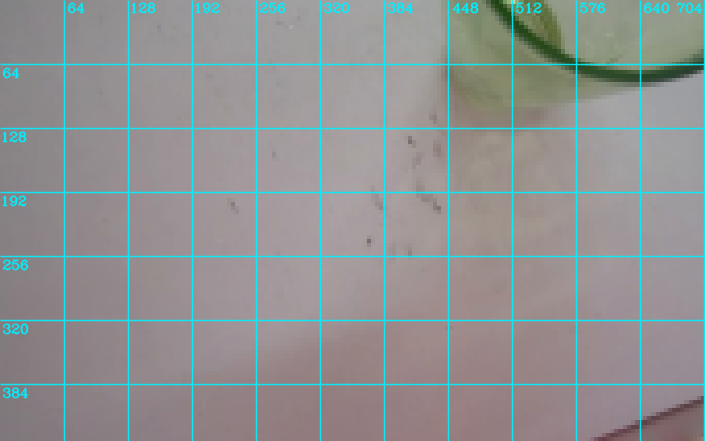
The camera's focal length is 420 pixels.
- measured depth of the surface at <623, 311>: 21 centimeters
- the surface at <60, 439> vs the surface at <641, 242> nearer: the surface at <641, 242>
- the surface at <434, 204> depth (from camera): 22 centimeters
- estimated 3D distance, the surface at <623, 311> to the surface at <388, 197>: 15 centimeters
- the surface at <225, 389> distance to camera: 25 centimeters
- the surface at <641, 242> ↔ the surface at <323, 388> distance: 19 centimeters
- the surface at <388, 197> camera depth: 23 centimeters
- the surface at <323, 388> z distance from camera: 24 centimeters
